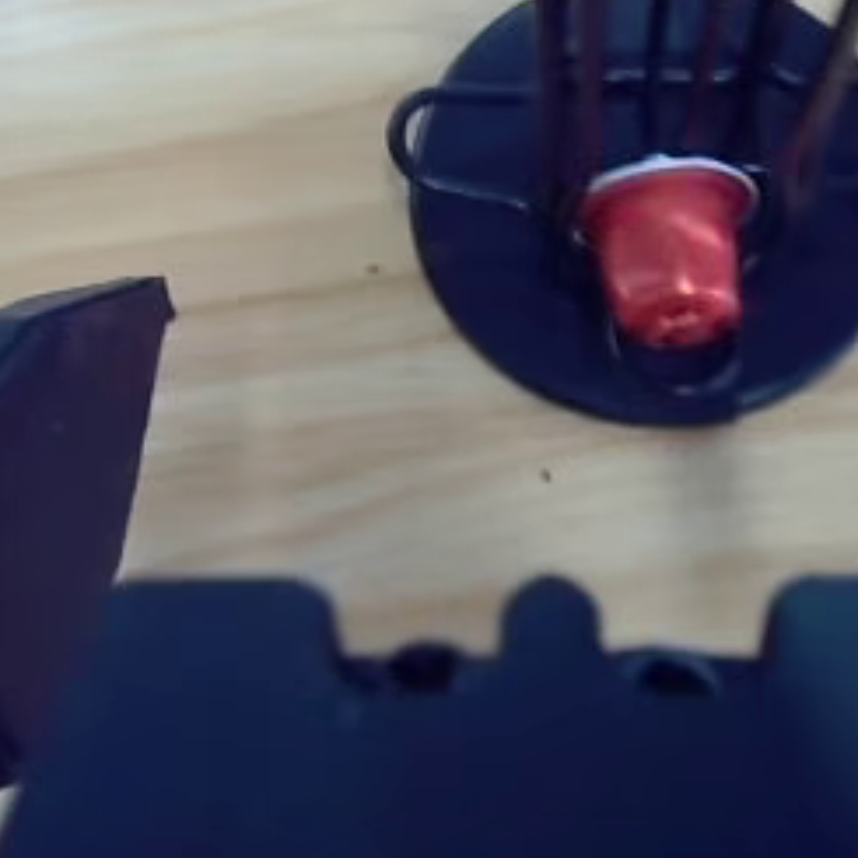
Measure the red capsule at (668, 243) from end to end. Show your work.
True span ≈ 3.6 cm
Edges: (668, 155), (668, 351)
Apparent span = 351 - 155 = 196 px
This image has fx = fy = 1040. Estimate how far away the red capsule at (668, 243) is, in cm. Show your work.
Depth = focal length · true span / apparent span = 1040 · 3.6 / 196 = 19.1 cm
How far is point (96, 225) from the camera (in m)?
0.235
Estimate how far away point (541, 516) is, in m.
0.212
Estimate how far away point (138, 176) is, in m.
0.239
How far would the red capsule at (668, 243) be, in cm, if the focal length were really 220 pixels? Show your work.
Depth = focal length · true span / apparent span = 220 · 3.6 / 196 = 4.0 cm
